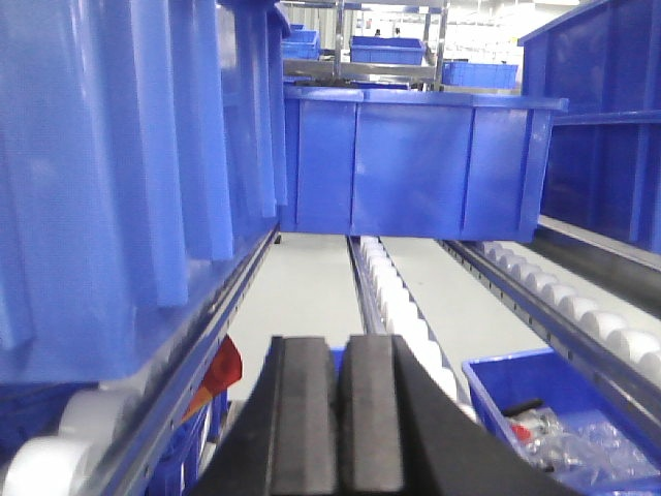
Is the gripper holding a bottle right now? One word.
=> No
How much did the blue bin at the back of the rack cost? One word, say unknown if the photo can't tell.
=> Unknown
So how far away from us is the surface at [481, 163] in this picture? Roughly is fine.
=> 599mm.
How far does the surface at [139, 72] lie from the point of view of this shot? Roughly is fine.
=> 194mm.
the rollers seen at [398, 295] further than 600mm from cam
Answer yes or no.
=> No.
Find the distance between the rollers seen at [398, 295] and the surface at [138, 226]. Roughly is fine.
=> 242mm.
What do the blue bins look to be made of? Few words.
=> Blue plastic
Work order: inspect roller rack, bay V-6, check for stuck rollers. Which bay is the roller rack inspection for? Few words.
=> Bay V-6
